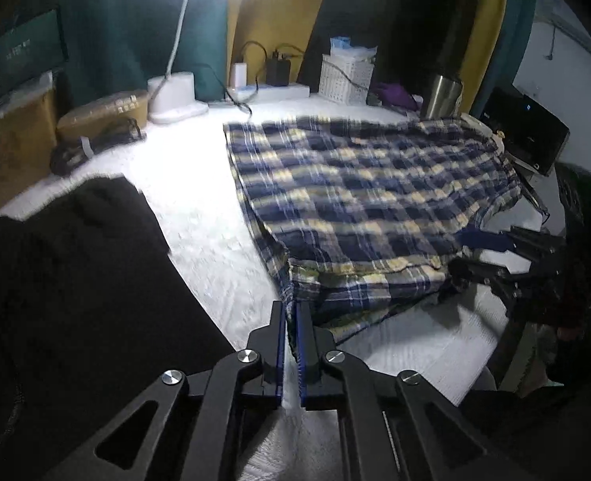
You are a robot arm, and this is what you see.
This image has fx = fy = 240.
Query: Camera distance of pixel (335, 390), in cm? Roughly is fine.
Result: 6cm.
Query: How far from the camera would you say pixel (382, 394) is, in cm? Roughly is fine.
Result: 6cm.
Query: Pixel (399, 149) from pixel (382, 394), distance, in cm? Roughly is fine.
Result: 34cm.
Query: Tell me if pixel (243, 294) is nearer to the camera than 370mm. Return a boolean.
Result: True
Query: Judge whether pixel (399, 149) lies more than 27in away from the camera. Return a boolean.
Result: False
